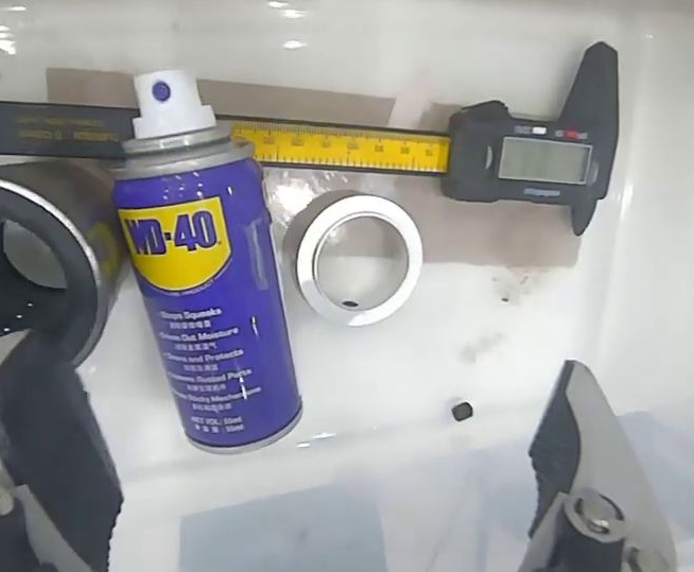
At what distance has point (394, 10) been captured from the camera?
18.7 cm

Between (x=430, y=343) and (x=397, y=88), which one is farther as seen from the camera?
(x=430, y=343)

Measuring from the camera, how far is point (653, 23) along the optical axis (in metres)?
0.226

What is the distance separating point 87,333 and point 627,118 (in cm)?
23.2

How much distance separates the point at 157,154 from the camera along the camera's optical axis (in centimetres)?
13.1

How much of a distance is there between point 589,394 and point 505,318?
0.417 ft

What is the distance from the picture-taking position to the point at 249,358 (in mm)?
147

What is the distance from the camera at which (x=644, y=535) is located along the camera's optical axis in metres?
0.083

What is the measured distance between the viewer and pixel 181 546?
0.211 m

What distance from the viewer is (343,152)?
0.184 metres

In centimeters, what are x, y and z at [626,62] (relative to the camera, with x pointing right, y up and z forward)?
(11.6, 9.3, 22.5)

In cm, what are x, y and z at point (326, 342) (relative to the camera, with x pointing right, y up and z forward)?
(-0.8, -2.4, 21.0)

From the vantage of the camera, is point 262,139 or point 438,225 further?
point 438,225

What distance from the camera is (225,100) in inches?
6.90

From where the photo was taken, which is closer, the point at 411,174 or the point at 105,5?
the point at 105,5

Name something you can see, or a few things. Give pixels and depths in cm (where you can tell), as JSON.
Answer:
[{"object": "caliper", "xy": [526, 157], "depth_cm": 20.0}, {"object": "metal ring", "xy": [353, 260]}, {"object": "spray can", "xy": [204, 283], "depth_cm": 13.7}]

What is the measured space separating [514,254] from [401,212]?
0.061 m

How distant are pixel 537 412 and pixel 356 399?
0.325ft
